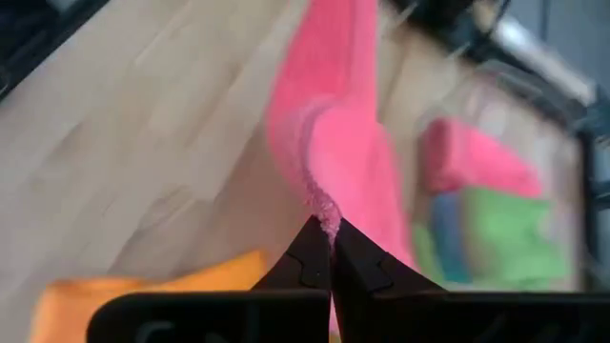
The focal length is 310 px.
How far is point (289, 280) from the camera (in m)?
0.06
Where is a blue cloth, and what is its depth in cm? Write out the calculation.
Pixel: (445, 220)
Edges: (441, 193), (455, 281)
Size in the image = √((455 − 441)² + (281 − 193)²) = 89 px
Real size ≈ 10.1 cm
Distance = focal length × real size / size in the image = 310 × 10.1 / 89 = 35.2 cm
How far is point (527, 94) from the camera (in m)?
0.55
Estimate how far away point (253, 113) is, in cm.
34.5
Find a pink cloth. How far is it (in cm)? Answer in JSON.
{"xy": [467, 158], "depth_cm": 37.0}
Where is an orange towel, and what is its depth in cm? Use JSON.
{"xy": [72, 298], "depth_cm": 22.1}
